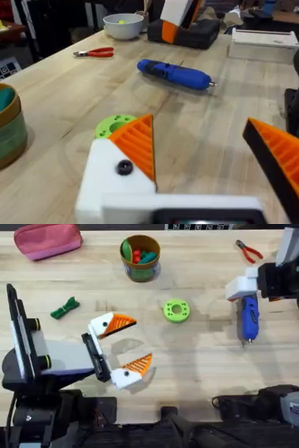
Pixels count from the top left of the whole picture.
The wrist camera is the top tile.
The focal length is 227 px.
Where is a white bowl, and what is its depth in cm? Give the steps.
Pixel: (123, 25)
Edges: (104, 26), (142, 26)
Apparent size = 142 − 104 = 38 px
Real size ≈ 14.0 cm
Depth = focal length × real size ÷ apparent size = 227 × 14.0 ÷ 38 = 83.6 cm
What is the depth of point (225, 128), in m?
0.443
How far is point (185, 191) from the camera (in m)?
0.329
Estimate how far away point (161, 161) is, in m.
0.376
